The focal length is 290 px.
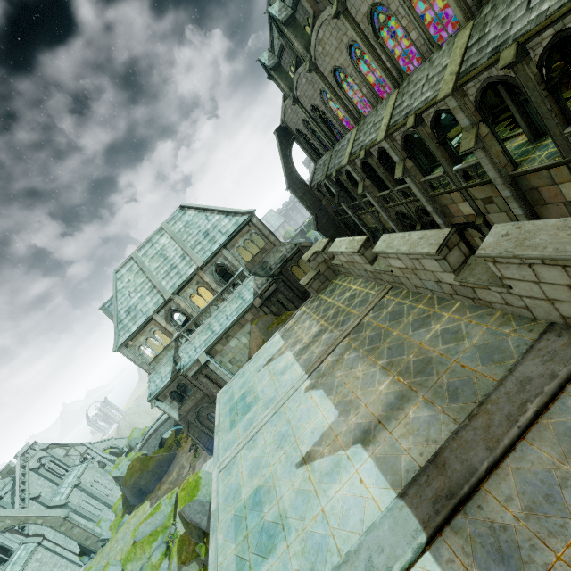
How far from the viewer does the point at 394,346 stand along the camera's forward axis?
7.46 meters

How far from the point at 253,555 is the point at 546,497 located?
216 inches

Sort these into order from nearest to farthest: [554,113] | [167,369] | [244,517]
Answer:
[244,517]
[554,113]
[167,369]

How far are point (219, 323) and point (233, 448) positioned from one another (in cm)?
1724

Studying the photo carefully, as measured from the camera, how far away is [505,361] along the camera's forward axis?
5.09m

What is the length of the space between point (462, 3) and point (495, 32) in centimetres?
311

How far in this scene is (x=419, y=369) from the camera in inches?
249

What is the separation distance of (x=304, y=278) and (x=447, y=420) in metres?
9.85

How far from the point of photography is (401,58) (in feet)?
140

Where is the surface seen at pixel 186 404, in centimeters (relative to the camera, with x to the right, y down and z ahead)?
(-990, 1185, 2841)

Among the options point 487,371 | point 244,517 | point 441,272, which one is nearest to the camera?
point 487,371

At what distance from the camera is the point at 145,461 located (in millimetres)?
35750

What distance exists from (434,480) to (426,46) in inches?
847

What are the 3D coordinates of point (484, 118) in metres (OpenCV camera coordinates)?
(9.88, -8.33, 14.21)

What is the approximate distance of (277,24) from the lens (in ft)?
76.7

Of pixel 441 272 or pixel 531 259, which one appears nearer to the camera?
pixel 531 259

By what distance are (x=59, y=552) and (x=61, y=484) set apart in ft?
30.2

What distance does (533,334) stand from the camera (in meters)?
5.09

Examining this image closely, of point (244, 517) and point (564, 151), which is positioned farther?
point (564, 151)

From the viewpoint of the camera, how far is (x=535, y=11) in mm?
10461

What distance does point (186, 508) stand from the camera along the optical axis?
55.2ft

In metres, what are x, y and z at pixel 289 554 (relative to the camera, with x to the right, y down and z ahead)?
(0.08, 5.11, 5.42)
